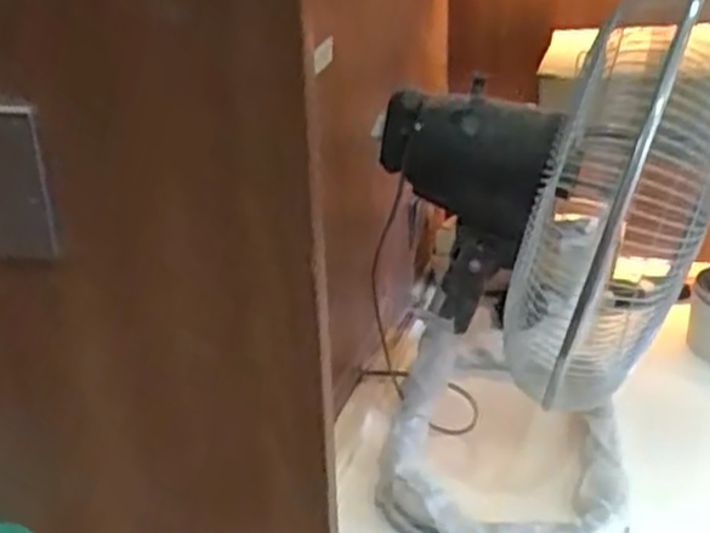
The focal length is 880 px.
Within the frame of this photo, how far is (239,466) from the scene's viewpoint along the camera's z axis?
29.15 inches

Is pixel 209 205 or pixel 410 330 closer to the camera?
pixel 209 205

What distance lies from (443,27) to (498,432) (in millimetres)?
551

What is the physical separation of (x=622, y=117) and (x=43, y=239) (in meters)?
1.351

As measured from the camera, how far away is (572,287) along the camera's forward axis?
44.02 inches

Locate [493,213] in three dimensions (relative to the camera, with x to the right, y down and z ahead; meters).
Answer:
(0.139, -0.053, 0.892)

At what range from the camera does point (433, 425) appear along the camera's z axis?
1079 millimetres

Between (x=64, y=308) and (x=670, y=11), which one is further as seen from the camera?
(x=670, y=11)

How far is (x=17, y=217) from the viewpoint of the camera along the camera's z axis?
0.695m

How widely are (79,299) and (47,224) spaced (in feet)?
0.269

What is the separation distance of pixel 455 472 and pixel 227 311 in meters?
0.430

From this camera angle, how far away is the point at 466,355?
116.8 centimetres

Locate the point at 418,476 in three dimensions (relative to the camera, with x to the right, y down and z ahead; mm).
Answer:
(65, 217, 914)

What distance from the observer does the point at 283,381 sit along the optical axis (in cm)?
69.1

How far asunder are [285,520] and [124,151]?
33.1 centimetres

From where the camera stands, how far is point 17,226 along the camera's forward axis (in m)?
0.698

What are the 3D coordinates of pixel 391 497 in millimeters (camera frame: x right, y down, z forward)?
(38, 241, 921)

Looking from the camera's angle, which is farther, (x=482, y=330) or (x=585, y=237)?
(x=585, y=237)

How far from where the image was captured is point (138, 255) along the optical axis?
0.709m

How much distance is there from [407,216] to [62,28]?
2.341 feet

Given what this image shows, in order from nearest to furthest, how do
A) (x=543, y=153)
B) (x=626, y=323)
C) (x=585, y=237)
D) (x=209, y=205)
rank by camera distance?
(x=209, y=205) < (x=543, y=153) < (x=626, y=323) < (x=585, y=237)

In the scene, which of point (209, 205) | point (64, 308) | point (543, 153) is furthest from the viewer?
point (543, 153)

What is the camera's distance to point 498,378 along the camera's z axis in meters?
1.160
